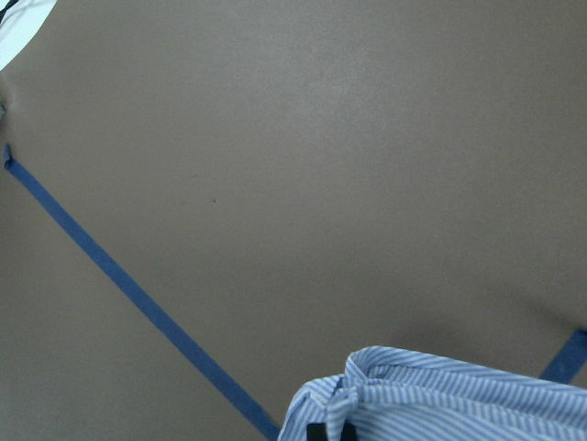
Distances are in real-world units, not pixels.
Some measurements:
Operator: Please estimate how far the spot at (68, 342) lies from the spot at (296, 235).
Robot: roughly 16.4 centimeters
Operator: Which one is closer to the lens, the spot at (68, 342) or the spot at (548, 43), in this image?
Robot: the spot at (548, 43)
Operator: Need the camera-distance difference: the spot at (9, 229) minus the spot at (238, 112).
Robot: roughly 4.8 centimeters
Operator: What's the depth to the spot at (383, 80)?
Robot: roughly 22.3 centimeters
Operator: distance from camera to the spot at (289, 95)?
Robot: roughly 24.2 centimeters
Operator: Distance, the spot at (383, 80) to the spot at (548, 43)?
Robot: roughly 7.9 centimeters
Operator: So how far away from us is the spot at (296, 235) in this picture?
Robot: roughly 23.0 centimeters
